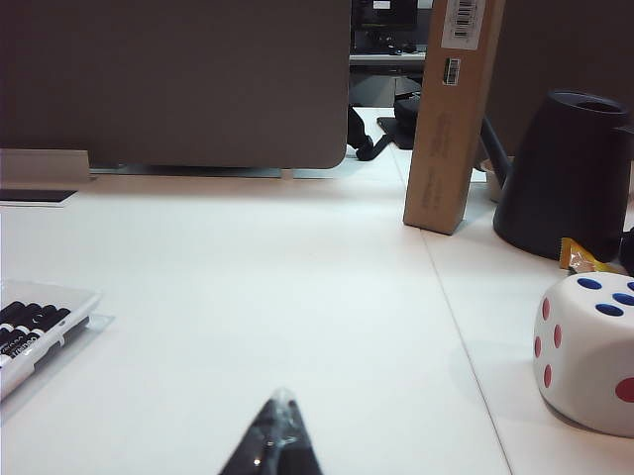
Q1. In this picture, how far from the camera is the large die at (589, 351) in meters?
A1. Depth: 0.283 m.

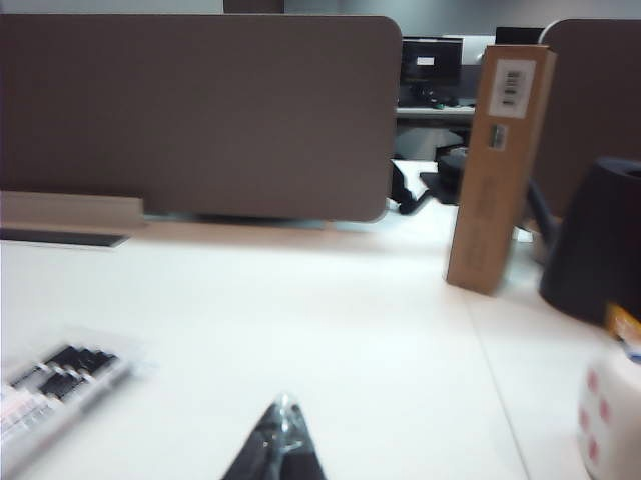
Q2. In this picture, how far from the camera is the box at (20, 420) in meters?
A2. Depth: 0.333 m.

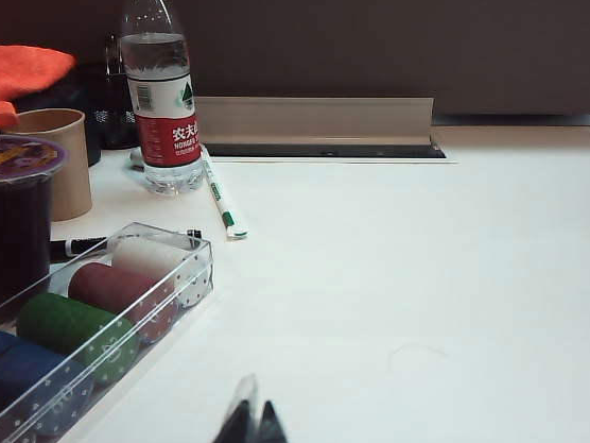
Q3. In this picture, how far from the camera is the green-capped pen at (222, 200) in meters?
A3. Depth: 0.510 m.

